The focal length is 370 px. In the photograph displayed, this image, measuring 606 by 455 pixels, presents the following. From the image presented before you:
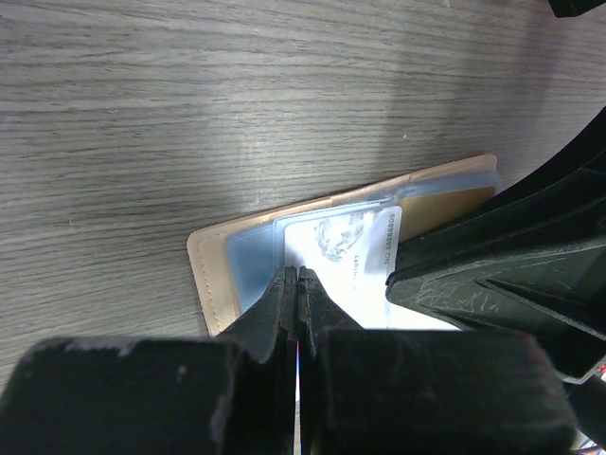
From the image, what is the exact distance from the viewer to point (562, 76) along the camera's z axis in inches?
7.73

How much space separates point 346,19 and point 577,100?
0.553 ft

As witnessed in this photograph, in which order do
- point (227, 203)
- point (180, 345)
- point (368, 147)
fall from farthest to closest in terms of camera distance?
point (368, 147), point (227, 203), point (180, 345)

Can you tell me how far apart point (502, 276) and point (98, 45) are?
0.153 m

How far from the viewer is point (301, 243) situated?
15.0cm

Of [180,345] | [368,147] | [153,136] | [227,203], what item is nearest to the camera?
[180,345]

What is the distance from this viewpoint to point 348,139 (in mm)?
146

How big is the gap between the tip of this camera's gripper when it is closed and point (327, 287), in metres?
0.022

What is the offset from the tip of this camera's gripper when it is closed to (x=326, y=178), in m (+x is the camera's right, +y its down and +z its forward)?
(0.012, -0.038, -0.002)

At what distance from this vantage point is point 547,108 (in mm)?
202

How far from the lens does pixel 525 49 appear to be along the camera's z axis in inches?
6.86

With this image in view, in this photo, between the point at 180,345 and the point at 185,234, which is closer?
the point at 180,345

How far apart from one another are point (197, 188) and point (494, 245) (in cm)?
11.0

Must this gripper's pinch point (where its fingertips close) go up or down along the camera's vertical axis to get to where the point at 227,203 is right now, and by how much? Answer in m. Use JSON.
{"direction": "up", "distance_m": 0.027}

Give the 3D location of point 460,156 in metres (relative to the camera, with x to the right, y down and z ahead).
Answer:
(0.077, -0.036, 0.182)

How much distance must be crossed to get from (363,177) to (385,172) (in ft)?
0.041

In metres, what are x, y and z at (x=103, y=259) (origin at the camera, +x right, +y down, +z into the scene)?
(-0.064, 0.009, 0.118)

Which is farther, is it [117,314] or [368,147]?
[368,147]

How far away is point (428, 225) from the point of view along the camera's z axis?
0.593ft

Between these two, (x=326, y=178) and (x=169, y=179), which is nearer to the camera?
(x=169, y=179)

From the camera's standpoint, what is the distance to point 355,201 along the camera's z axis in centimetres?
15.6

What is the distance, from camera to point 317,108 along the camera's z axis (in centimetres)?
13.3

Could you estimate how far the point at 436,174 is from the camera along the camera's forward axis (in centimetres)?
17.7

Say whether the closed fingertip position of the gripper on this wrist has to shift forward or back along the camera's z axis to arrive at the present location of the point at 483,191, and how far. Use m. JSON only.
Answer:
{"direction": "forward", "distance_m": 0.044}

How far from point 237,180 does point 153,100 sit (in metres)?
0.036

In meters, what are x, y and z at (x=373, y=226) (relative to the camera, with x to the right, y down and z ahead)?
(0.030, -0.002, 0.163)

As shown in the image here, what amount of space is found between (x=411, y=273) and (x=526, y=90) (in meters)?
0.116
